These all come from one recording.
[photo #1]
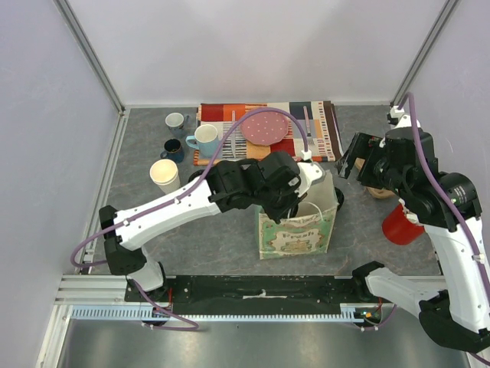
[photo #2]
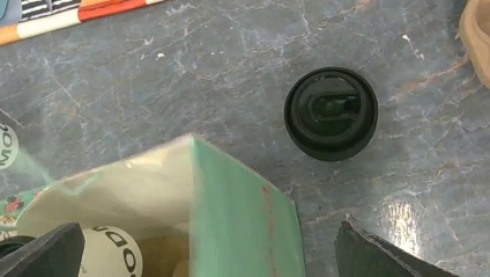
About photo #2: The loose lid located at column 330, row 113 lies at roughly 16.8 inches from the camera.
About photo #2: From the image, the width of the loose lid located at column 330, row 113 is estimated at 3.5 inches.
